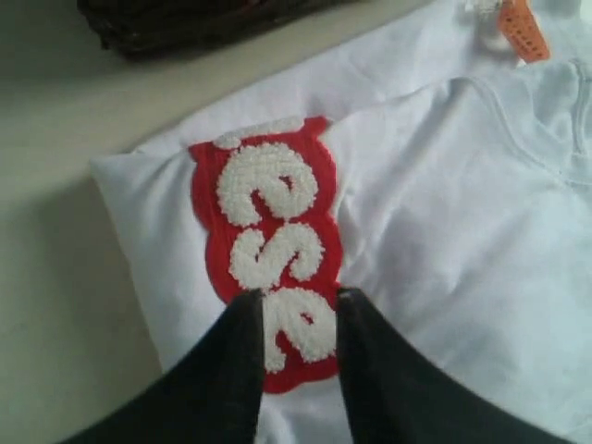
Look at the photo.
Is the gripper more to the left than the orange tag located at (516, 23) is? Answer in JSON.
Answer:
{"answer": true}
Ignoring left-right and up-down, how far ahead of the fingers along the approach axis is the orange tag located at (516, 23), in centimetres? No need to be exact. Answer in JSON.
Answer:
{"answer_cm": 22}
